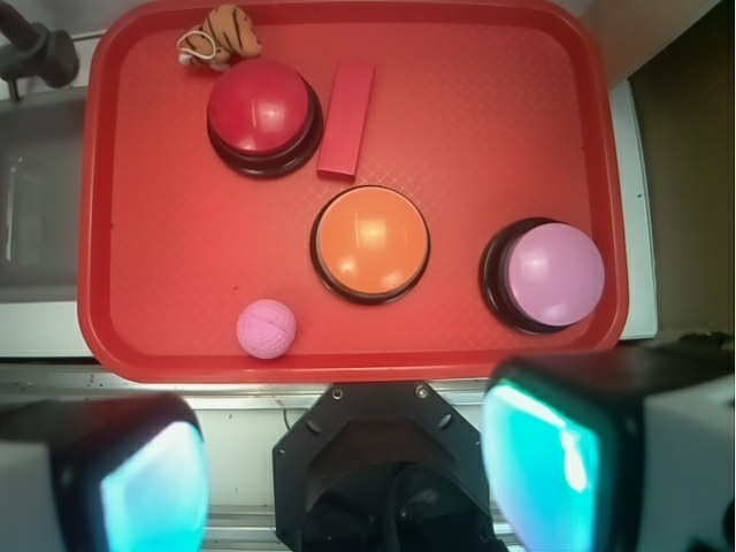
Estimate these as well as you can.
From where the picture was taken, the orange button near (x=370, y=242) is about 252 mm away.
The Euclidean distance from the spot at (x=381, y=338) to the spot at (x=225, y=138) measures 179 mm.
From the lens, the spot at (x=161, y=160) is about 285 mm away.
